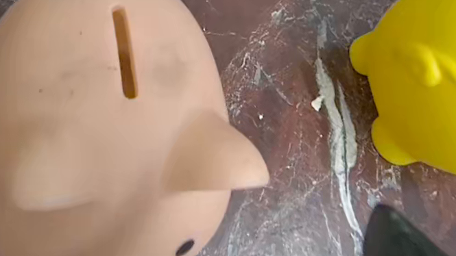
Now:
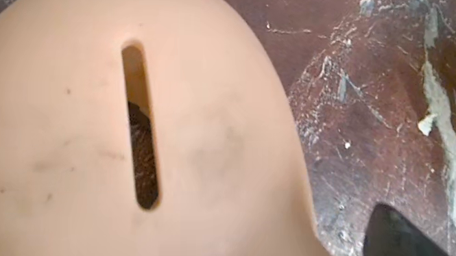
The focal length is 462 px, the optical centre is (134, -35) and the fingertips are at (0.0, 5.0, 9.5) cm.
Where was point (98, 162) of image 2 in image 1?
[101, 71]
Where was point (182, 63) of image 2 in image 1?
[150, 19]
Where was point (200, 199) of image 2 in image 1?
[160, 94]
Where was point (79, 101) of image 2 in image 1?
[87, 38]
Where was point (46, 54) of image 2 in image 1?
[63, 13]
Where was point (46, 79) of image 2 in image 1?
[65, 26]
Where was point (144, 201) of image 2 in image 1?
[128, 94]
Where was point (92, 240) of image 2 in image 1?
[99, 114]
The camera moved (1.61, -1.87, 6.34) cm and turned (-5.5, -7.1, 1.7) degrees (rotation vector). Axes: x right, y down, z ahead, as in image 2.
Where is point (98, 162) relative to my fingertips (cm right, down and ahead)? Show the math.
Match in image 1: (101, 71)
Lens distortion: small
Without the rotation = (101, 71) rotated by (5.5, 7.1, -1.7) degrees = (161, 25)
Parallax in y = 25 - 162 = -137 px
Pixels from centre = 25 - (-35) = 60 px
Depth = (focal length * move down - pixels from centre * move ahead) / parallax = (462 * (-1.87) - 60 * 6.34) / (-137) = (-863.94 - 380.4) / (-137) = -1244.34 / (-137) = 9.1 cm
Right of the camera: about -0.7 cm
Down from the camera: about 3.6 cm
From the fingertips = (right, down, depth) - fingertips = (-0.7, 3.6, 9.1) - (0.0, 5.0, 9.5) = (-0.7, -1.4, -0.4) cm
Between the fingers? maybe
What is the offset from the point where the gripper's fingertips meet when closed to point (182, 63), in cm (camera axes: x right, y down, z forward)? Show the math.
Match in image 1: (150, 19)
Lens distortion: small
Without the rotation = (150, 19) rotated by (5.5, 7.1, -1.7) degrees = (209, -27)
Parallax in y = -27 - 63 = -90 px
Pixels from centre = -27 - (-35) = 8 px
Depth = (focal length * move down - pixels from centre * move ahead) / parallax = (462 * (-1.87) - 8 * 6.34) / (-90) = (-863.94 - 50.72) / (-90) = -914.66 / (-90) = 10.2 cm
Right of the camera: about 1.1 cm
Down from the camera: about 2.0 cm
From the fingertips = (right, down, depth) - fingertips = (1.1, 2.0, 10.2) - (0.0, 5.0, 9.5) = (1.1, -3.0, 0.7) cm
Between the fingers? no
